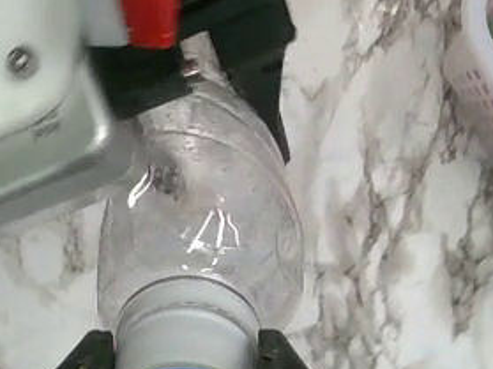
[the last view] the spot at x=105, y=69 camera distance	12.9cm
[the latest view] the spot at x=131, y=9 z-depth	11.2cm
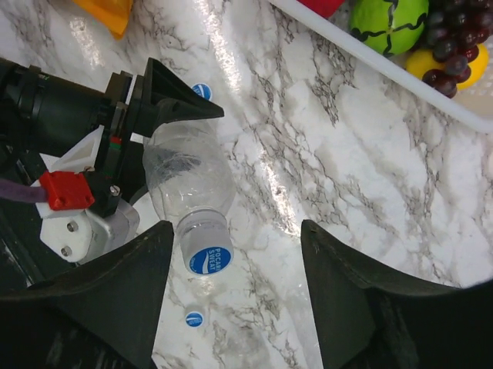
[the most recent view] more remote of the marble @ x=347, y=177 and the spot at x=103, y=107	the marble @ x=347, y=177
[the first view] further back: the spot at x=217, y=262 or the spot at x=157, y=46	the spot at x=217, y=262
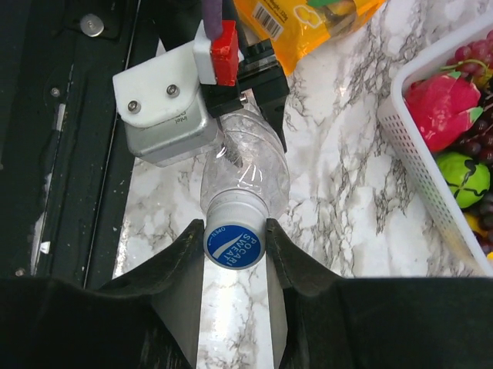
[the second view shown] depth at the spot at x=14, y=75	19.2cm
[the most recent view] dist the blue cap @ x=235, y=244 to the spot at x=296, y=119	34.2cm
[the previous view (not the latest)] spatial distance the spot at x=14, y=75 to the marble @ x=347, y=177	38.1cm
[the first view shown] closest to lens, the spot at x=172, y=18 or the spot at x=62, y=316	the spot at x=172, y=18
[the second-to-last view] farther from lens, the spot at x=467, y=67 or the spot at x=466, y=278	the spot at x=466, y=278
